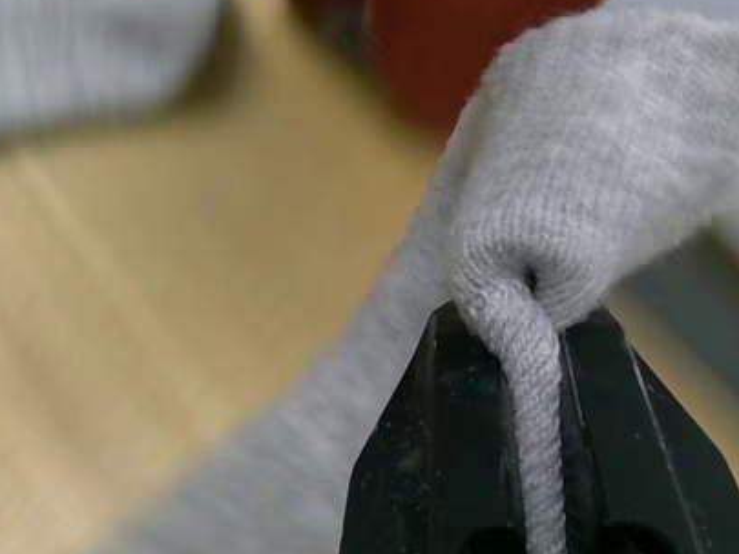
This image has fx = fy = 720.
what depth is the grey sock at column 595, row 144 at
Depth: 7.6 centimeters.
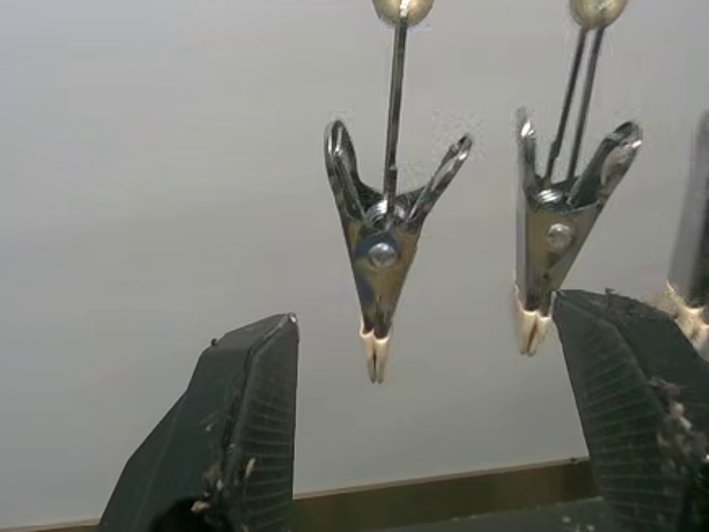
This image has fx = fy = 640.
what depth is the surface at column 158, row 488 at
Depth: 6.5 centimeters.
